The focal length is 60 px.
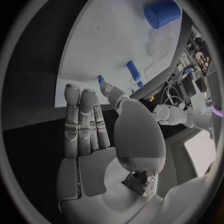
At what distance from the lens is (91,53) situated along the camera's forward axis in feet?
0.261

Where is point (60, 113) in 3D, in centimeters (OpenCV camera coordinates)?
(-20.2, 0.6, 21.1)

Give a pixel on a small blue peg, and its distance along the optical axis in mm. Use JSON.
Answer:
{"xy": [134, 71], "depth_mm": 119}

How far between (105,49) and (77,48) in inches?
1.79

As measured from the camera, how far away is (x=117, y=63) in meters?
0.127

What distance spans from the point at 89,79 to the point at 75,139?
100 mm

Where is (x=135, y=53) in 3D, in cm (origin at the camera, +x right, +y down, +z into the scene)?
(5.8, -11.0, 11.7)

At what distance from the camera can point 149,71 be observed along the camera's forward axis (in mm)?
206

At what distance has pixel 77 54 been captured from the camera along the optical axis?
0.228 ft

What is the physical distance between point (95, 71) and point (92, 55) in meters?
0.032

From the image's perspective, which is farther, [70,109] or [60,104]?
[60,104]

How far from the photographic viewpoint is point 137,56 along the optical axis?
5.00 inches

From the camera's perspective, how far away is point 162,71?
0.262 m

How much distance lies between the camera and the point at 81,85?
142mm

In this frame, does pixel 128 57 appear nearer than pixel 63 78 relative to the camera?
No

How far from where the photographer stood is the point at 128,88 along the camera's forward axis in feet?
0.924

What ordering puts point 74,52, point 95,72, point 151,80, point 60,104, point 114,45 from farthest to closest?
point 151,80, point 60,104, point 95,72, point 114,45, point 74,52

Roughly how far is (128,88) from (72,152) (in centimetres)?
28.2
